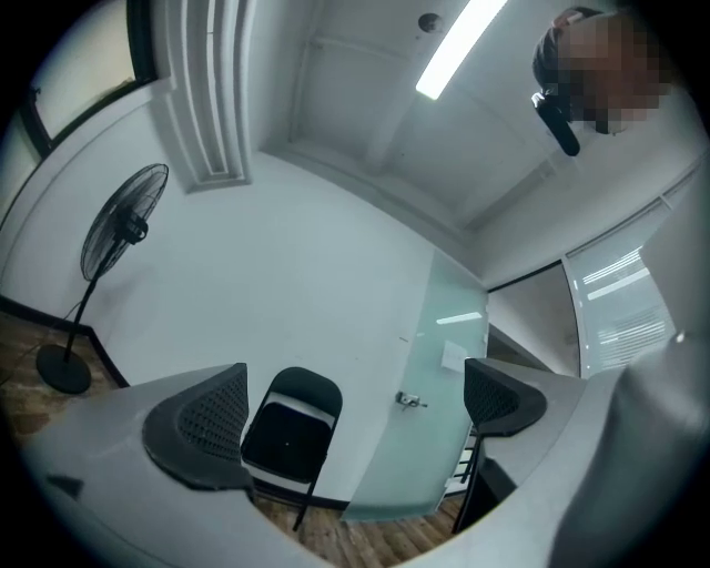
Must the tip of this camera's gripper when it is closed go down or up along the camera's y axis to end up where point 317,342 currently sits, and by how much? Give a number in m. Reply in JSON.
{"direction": "down", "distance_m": 0.339}

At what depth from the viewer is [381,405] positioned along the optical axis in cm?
99.4

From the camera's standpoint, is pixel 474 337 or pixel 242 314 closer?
pixel 242 314

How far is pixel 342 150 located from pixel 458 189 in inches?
67.48

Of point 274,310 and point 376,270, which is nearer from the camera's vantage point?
point 274,310

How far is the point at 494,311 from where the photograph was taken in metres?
1.86

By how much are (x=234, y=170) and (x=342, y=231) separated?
1229 mm

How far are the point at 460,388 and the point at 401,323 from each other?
2.581 ft

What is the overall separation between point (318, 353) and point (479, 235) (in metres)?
2.72

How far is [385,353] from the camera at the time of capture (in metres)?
1.15

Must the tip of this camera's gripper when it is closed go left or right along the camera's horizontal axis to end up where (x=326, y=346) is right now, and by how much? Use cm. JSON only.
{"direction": "left", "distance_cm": 21.2}

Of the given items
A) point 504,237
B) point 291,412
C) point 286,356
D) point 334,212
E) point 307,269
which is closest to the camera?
point 291,412

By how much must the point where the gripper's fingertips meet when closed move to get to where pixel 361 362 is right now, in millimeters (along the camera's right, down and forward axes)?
(14, 492, 964)

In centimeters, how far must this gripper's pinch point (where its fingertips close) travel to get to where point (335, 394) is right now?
104.4

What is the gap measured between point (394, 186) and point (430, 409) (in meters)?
2.48

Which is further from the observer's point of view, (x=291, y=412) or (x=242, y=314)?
(x=242, y=314)

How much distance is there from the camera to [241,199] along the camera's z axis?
1230mm

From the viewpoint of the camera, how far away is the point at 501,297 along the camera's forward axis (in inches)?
78.57

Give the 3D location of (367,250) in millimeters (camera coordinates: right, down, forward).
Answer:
(85, -275, 1423)

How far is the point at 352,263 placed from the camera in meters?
1.33

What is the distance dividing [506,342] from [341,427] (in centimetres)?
262.1

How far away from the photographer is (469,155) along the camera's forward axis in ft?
4.96

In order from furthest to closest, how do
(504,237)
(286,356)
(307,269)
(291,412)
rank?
(504,237) > (307,269) > (286,356) > (291,412)

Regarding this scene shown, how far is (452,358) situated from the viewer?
1.20 meters

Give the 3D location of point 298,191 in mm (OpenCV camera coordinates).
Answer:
(-561, -867, 1441)

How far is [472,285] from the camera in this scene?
1.60m

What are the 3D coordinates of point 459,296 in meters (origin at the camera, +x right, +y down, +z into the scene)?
(0.996, 0.144, 1.493)
